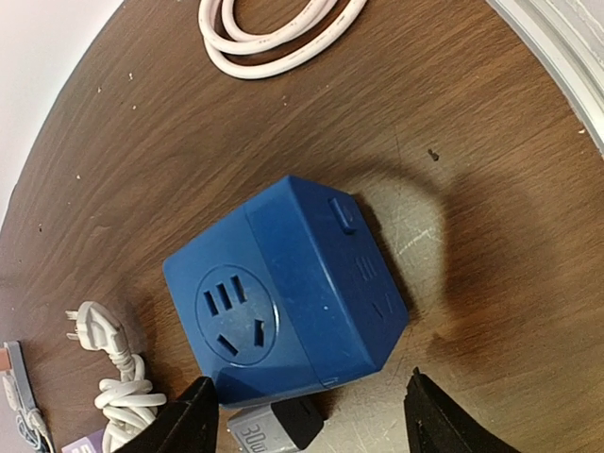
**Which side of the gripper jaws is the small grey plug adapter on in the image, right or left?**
left

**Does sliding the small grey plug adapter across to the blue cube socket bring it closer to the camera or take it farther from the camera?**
closer

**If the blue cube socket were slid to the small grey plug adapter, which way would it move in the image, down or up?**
down

